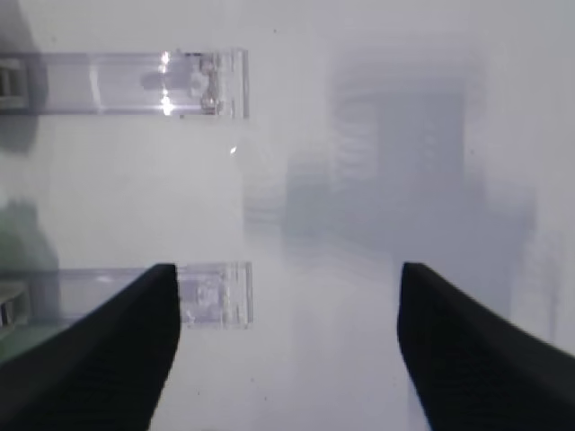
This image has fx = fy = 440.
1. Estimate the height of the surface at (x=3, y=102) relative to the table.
1.9 cm
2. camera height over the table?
25.3 cm
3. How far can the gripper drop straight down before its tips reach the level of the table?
13.5 cm
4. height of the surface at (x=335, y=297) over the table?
0.0 cm
